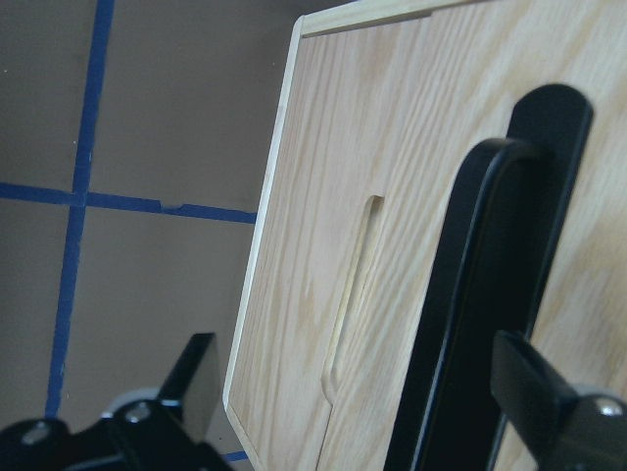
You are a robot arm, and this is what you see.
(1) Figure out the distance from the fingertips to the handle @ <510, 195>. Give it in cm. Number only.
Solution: 7.2
